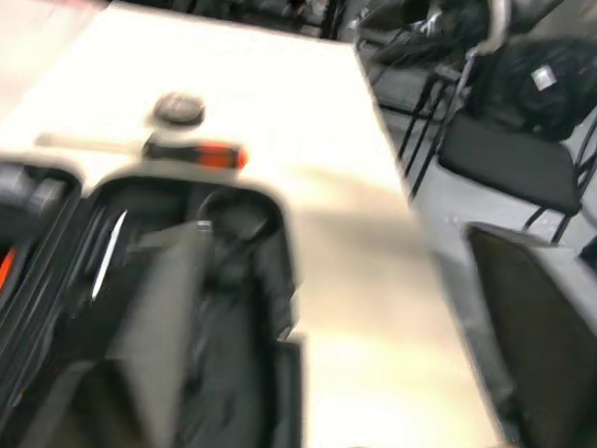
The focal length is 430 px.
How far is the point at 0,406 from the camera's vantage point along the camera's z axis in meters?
0.207

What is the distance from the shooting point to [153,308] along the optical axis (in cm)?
7.1

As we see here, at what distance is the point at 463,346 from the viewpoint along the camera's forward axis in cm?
30.7

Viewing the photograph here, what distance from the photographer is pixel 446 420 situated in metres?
0.263

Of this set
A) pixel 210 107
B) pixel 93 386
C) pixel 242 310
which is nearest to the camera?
pixel 93 386

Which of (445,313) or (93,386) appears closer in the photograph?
(93,386)

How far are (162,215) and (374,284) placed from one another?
169 millimetres

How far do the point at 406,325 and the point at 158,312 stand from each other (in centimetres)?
26.6

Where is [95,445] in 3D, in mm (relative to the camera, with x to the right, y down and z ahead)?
(-30, 33, 64)

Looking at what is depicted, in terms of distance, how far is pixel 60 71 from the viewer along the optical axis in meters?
0.485

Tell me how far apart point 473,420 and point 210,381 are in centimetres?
16.3

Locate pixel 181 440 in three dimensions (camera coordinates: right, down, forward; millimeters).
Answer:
(-59, 109, 216)

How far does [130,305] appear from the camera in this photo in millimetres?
70

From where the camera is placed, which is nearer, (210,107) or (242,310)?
(242,310)

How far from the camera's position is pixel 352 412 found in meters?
0.255

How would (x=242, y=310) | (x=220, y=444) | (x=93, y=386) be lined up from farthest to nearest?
1. (x=242, y=310)
2. (x=220, y=444)
3. (x=93, y=386)

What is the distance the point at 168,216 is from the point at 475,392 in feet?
0.813

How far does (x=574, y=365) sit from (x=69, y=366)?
77 mm

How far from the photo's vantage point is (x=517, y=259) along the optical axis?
8.3 centimetres

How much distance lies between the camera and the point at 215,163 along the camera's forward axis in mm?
394

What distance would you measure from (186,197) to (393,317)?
18.3 cm

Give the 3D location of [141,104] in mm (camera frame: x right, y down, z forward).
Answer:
(-168, -128, 460)

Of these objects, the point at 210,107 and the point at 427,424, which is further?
the point at 210,107
